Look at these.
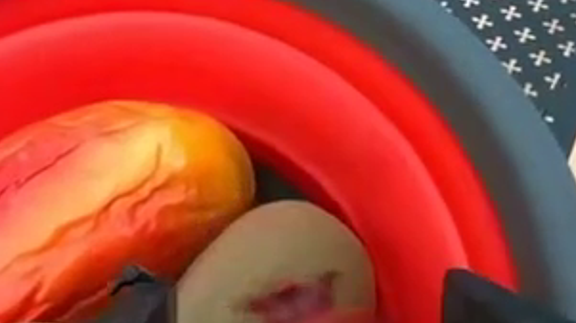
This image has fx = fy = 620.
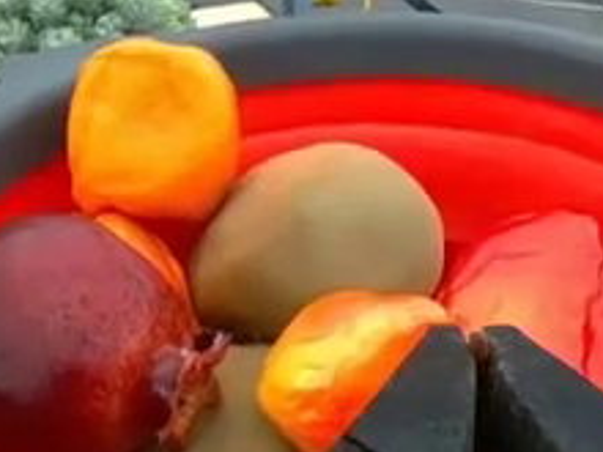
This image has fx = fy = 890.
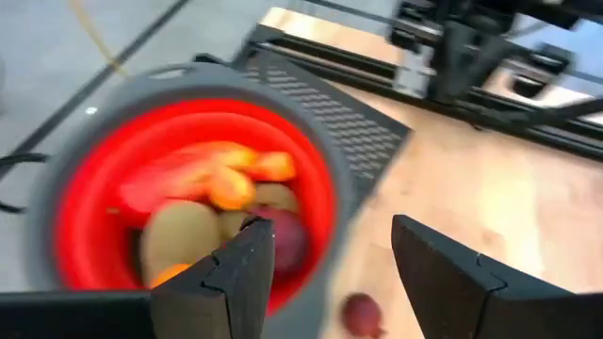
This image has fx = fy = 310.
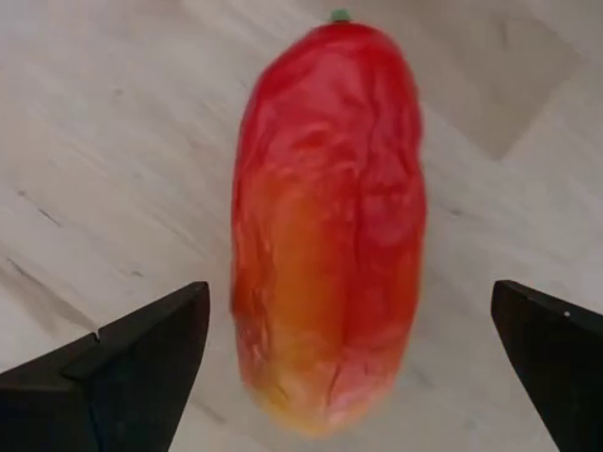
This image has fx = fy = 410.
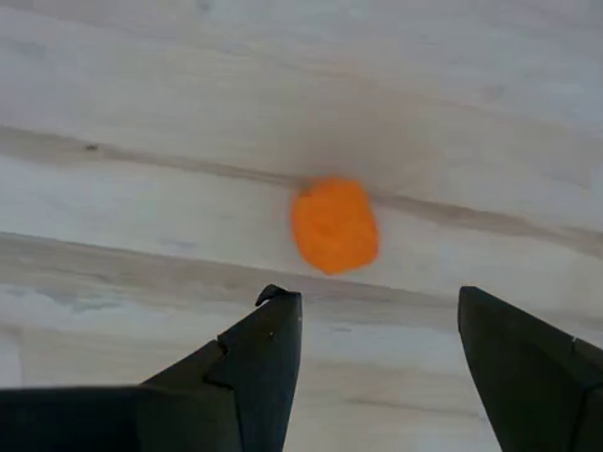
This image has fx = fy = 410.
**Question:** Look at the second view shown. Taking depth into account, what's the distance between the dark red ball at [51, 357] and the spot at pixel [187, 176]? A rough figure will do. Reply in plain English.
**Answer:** That's roughly 60 mm.

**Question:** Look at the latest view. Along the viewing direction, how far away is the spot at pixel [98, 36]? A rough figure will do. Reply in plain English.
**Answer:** Estimated at 175 mm.

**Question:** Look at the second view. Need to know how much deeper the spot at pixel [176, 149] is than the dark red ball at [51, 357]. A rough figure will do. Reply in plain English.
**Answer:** My estimate is 48 mm.

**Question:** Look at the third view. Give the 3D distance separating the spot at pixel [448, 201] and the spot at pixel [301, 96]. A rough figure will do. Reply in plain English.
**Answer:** Estimated: 277 mm.

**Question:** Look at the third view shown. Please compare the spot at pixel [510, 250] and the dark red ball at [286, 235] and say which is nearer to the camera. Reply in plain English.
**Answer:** Looks like the dark red ball at [286, 235].

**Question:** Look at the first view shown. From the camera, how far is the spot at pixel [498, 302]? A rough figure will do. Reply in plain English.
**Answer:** Depth: 91 mm.

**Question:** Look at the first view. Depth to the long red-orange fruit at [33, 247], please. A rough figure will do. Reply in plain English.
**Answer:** It's about 138 mm away.

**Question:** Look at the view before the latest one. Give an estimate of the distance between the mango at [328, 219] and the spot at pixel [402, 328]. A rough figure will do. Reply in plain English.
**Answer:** Best guess: 35 mm.

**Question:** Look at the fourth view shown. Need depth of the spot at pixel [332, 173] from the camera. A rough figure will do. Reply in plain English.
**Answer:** Close to 93 mm.

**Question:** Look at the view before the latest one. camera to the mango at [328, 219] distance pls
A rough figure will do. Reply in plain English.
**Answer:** It's about 94 mm away.

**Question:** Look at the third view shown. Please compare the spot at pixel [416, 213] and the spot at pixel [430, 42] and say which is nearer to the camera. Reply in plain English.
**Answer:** The spot at pixel [430, 42], I think.

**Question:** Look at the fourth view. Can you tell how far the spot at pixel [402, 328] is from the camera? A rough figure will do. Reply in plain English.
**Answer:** Depth: 103 mm.

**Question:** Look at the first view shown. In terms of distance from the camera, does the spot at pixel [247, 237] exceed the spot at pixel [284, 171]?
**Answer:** no

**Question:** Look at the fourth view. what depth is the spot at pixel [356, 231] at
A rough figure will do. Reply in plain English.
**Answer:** 95 mm, roughly.

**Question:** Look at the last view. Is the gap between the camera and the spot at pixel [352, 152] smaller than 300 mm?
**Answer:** yes

